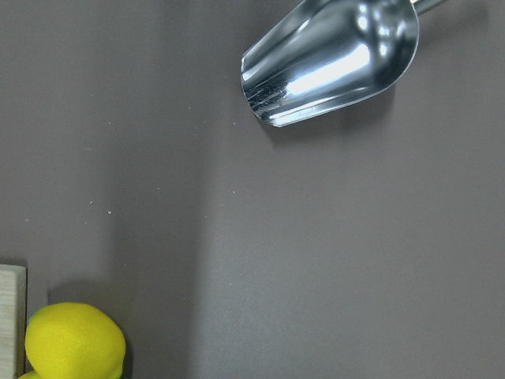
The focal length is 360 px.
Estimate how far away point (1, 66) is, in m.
0.336
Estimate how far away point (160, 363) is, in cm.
35.3
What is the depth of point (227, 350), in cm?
35.1
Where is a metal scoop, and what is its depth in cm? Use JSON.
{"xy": [331, 59], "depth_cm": 30.4}
